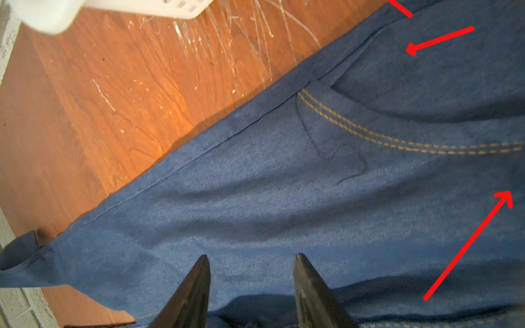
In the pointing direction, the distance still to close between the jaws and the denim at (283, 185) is 7 cm.
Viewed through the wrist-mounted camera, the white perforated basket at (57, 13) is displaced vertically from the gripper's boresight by 11 cm up.
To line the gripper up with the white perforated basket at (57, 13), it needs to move 9 cm to the left.
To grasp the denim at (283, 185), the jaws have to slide right.
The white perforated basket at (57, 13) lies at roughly 8 cm from the camera.
